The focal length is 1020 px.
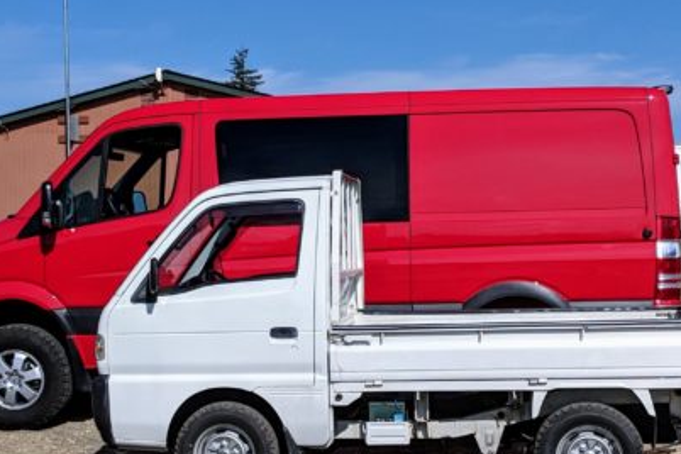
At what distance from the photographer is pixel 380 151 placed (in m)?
8.27

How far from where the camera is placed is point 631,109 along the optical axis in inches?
314

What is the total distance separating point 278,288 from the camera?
6.12m

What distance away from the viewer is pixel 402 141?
825 cm

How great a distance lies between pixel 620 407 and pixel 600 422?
0.41m

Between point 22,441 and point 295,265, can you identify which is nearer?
point 295,265

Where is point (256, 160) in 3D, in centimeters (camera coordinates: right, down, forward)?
(-69, -55, 843)

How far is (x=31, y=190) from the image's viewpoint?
24.1 m

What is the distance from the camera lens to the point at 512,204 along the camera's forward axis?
796 cm

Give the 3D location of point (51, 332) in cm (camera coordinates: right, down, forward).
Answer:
(-245, 90, 859)

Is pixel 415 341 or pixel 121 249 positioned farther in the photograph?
pixel 121 249

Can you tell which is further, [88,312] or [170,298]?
[88,312]

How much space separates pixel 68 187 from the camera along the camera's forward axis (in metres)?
8.56

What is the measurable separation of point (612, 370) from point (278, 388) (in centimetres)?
196

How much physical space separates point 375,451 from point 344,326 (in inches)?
73.1

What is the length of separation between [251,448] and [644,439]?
7.78 feet

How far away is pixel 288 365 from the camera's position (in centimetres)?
608

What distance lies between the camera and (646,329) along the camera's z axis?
5.94 m

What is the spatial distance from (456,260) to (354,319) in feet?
4.27

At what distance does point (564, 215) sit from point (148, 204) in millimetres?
3391

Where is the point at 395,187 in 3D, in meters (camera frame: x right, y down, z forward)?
(0.44, -0.32, 8.21)
